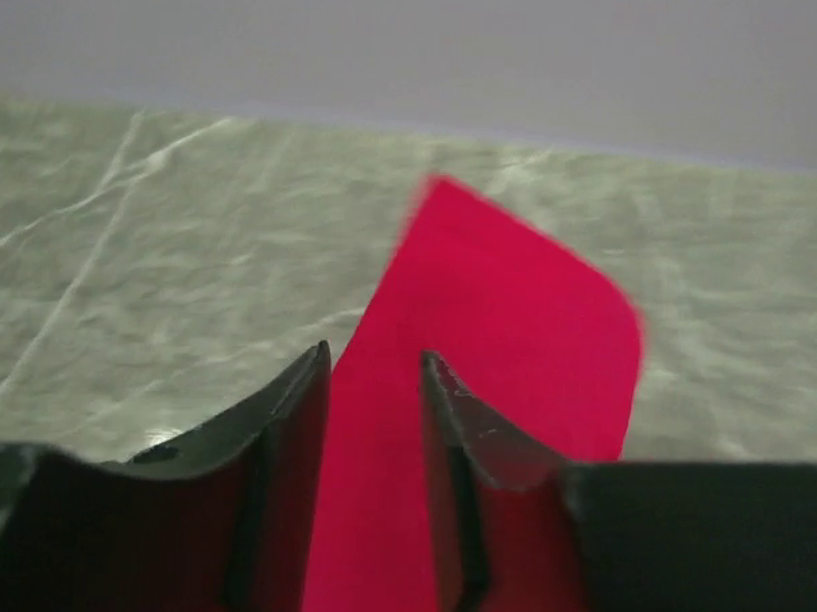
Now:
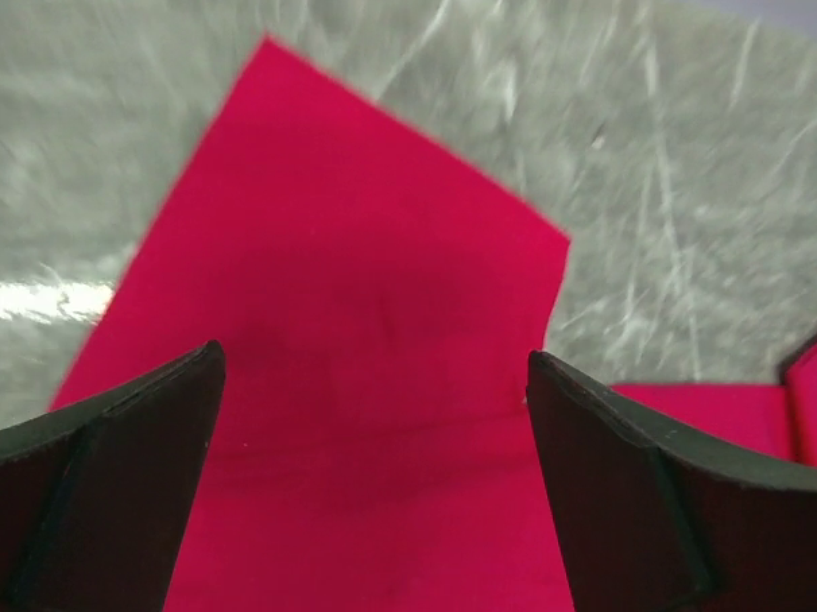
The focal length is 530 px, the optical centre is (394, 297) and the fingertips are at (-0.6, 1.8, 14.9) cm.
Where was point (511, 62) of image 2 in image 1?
[548, 206]
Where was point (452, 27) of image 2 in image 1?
[509, 189]
